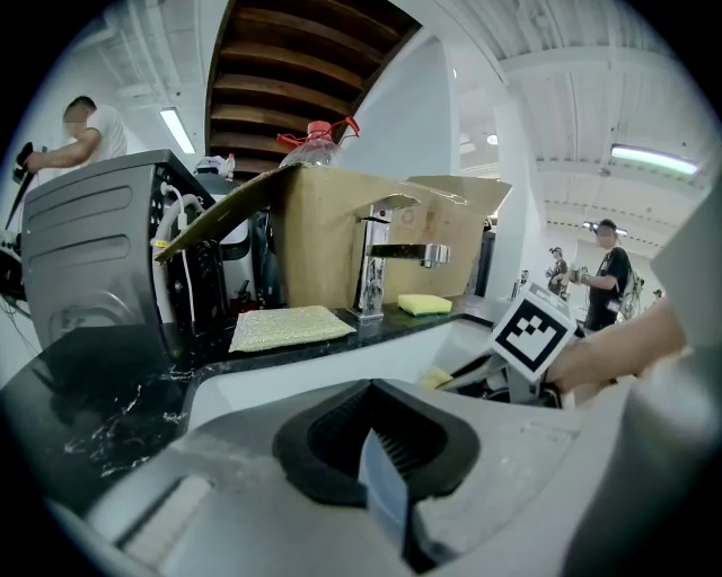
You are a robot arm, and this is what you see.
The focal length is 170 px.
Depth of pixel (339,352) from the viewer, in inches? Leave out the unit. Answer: 7.2
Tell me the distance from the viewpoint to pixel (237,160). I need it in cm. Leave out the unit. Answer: 122.1
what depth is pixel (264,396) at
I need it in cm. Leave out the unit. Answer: 14.5
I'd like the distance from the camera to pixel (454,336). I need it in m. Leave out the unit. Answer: 0.327
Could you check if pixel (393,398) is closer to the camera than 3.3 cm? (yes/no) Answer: No.
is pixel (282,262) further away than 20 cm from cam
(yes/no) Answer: Yes.
